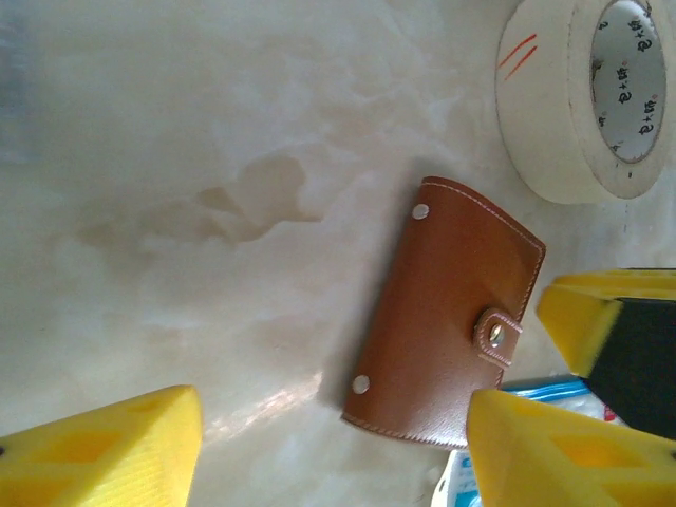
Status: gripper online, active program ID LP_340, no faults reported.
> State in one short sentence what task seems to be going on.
The gripper seems to be approaching the brown card holder, perhaps to pick it up.
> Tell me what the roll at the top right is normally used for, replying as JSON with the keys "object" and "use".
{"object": "roll of tape", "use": "sticking, sealing or masking things"}
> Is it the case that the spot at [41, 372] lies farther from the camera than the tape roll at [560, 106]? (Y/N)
N
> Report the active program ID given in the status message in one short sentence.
The active program ID is LP_340.
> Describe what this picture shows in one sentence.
A brown leather-like card holder with a snap strap lies on a pale marbled surface near a roll of off-white tape, a yellow and black object and a partly hidden blue and white package, with yellow gripper fingers at the bottom edge.
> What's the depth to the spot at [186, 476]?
Maybe 0.085 m.
